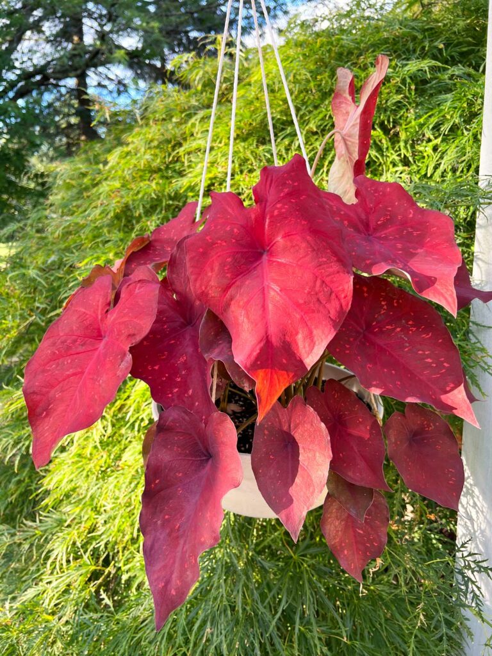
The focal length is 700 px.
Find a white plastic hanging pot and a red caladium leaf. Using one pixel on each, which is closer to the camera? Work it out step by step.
White plastic hanging pot: pixel (248, 486), depth ≈ 78.2 cm
Red caladium leaf: pixel (262, 273), depth ≈ 62.5 cm
Depths: 62.5 < 78.2
Closer: red caladium leaf
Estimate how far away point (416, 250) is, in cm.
68.2
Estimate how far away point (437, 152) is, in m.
1.107
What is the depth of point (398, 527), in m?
1.072
